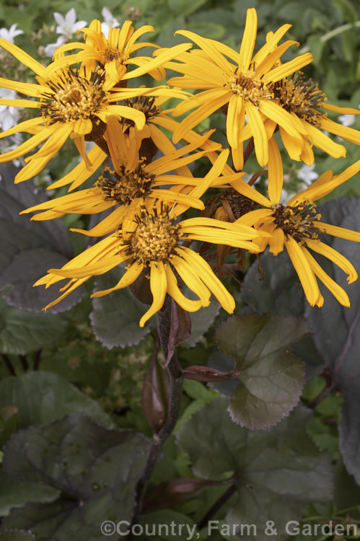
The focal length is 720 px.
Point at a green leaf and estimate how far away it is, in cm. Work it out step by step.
Location: (263, 367)
Opposite edges: (262, 315), (265, 428)
Apparent size = √((265 − 262)² + (428 − 315)²) = 113 px
Real size ≈ 4.7 cm
Distance from the camera = focal length × real size / apparent size = 720 × 4.7 / 113 = 29.9 cm
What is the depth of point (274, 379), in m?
0.297
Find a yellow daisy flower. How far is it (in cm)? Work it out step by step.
Location: (158, 258)
Opposite edges: (34, 284), (257, 249)
Apparent size = √((257 − 34)² + (284 − 249)²) = 226 px
Real size ≈ 7.6 cm
Distance from the camera = focal length × real size / apparent size = 720 × 7.6 / 226 = 24.2 cm
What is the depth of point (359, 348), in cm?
35.1
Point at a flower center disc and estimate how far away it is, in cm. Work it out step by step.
Location: (72, 97)
Opposite edges: (42, 110), (102, 84)
Apparent size = √((102 − 42)² + (110 − 84)²) = 65 px
Real size ≈ 2.2 cm
Distance from the camera = focal length × real size / apparent size = 720 × 2.2 / 65 = 24.4 cm
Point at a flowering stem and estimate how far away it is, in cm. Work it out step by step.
Location: (171, 414)
Opposite edges: (130, 537), (169, 299)
Apparent size = √((169 − 130)² + (537 − 299)²) = 241 px
Real size ≈ 9.9 cm
Distance from the camera = focal length × real size / apparent size = 720 × 9.9 / 241 = 29.6 cm
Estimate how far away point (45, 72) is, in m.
0.243
